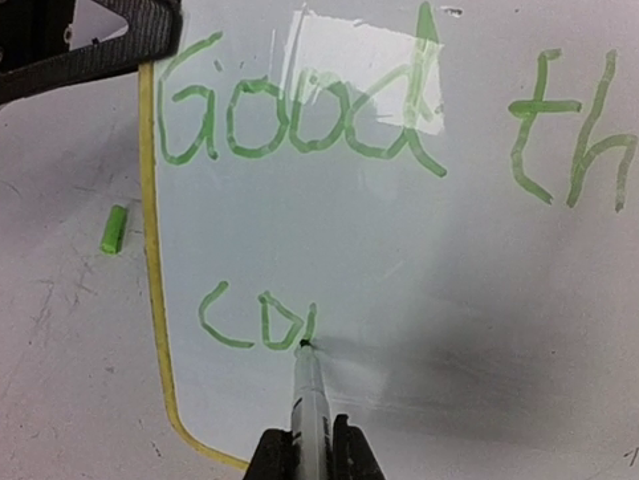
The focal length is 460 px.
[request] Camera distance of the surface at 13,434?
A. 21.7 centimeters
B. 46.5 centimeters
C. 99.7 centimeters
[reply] A
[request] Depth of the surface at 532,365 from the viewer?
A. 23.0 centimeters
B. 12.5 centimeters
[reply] B
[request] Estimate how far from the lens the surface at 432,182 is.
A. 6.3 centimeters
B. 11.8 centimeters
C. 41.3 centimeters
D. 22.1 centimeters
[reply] B
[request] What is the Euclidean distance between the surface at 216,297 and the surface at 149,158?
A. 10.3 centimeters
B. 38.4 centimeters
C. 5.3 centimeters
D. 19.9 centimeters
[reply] C
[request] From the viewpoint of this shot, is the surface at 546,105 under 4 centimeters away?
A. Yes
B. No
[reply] B
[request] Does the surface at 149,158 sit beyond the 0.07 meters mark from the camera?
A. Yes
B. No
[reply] A
